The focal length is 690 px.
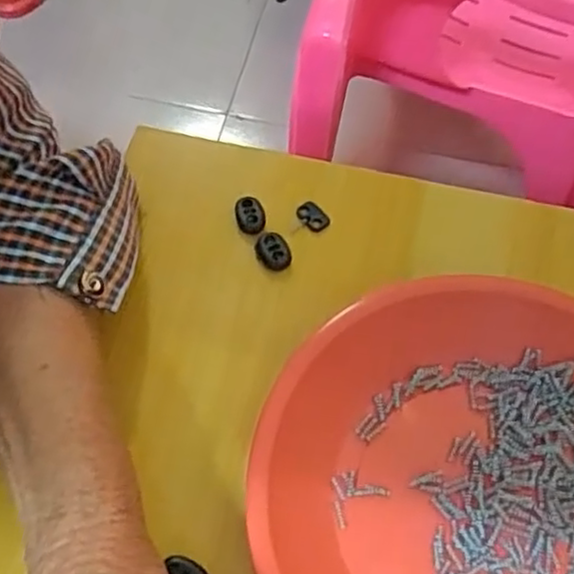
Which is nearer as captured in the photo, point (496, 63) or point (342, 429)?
point (342, 429)

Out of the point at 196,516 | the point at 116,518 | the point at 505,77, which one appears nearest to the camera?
the point at 116,518

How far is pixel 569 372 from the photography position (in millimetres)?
314

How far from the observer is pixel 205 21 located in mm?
1495

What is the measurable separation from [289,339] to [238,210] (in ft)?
0.252

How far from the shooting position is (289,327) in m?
0.332

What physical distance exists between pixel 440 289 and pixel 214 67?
1397mm

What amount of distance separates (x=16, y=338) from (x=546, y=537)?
229 mm

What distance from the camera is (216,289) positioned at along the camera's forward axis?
339mm

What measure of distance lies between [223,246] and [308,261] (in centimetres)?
4.5

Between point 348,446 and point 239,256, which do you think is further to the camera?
point 239,256

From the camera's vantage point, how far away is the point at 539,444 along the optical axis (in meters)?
0.305

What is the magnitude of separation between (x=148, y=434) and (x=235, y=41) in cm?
134.5

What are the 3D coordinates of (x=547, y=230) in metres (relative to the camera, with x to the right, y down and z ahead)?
(0.136, -0.030, 0.362)

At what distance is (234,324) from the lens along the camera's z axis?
0.328 meters

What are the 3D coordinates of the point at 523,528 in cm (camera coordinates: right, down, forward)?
(9.8, 10.0, 29.0)

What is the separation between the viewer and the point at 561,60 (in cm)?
69.2

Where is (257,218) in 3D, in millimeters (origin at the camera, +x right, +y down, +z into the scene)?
(-16, -36, 356)

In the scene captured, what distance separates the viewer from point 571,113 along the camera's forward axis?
2.131 feet

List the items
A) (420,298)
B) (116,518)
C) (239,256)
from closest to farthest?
(116,518)
(420,298)
(239,256)

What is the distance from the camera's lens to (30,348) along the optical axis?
0.867ft

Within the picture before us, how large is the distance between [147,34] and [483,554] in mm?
1539

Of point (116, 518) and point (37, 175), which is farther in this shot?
point (37, 175)
